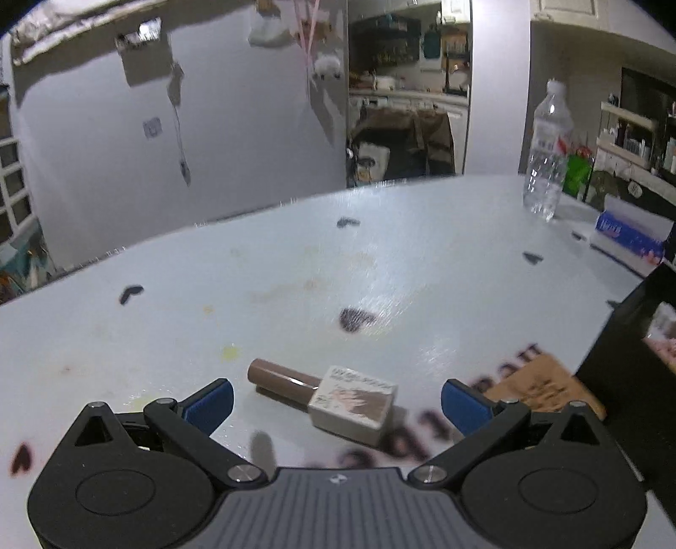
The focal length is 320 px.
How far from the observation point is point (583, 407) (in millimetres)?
75

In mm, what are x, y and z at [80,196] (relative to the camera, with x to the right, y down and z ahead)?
(-808, -352, 701)

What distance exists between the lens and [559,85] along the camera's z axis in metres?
0.291

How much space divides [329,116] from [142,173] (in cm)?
65.3

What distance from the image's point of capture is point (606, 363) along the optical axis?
0.464ft

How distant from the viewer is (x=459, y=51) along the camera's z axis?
4.760 feet

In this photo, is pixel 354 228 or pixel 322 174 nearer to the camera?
pixel 354 228

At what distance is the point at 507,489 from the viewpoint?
50 mm

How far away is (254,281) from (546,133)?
456 millimetres

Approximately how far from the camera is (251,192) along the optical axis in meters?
0.990

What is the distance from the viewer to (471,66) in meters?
1.373

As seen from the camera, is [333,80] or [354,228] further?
[333,80]

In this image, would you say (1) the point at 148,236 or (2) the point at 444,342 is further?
(1) the point at 148,236

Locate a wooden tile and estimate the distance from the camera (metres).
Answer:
[545, 387], 0.155 metres

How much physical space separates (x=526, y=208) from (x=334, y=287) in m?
0.381

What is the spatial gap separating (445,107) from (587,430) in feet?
7.376

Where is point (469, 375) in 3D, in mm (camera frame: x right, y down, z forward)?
(86, 44, 192)

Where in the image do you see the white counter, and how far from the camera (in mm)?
(380, 262), 300 mm

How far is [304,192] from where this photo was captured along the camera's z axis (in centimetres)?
108.1
